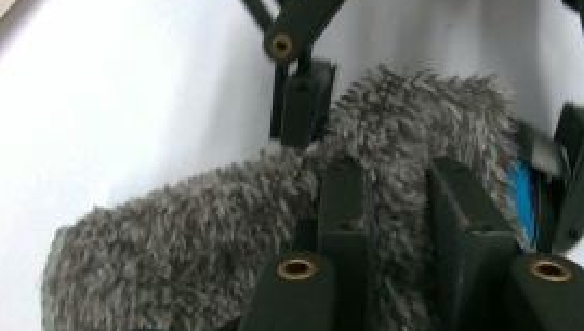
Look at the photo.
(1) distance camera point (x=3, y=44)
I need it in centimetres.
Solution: 19.4 cm
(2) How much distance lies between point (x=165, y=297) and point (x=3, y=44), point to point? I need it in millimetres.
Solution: 149 mm
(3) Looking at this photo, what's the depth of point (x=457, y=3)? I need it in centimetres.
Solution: 16.8 cm
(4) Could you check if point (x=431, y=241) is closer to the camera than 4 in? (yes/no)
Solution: yes
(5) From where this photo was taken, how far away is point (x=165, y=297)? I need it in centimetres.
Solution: 9.5 cm
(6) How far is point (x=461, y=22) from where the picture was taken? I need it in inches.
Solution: 6.5 in
